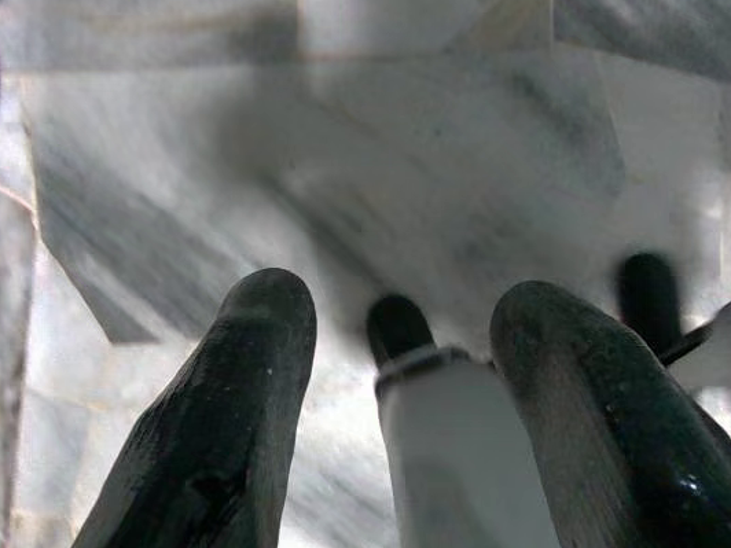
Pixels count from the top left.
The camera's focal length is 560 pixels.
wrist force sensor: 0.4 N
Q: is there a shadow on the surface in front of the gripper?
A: Yes, there's a blurry dark shadow on it.
Q: Give the 3D distance separating the spot at (297,39) and the marble floor at pixel (375,158). [cm] Digits only.
A: 16.2
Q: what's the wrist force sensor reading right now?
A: The wrist force sensor reads 0.4 N.
Q: Give me the depth of the spot at (116,158). [cm] Digits only.
A: 64.2
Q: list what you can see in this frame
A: black gripper fingers, grey-and-black finger-like parts, streaked stone tiles
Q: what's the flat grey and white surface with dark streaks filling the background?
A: marble-look stone tiles
Q: What's the distance to the marble floor at pixel (375,158) from the camera position? [cm] Digits only.
A: 66.0
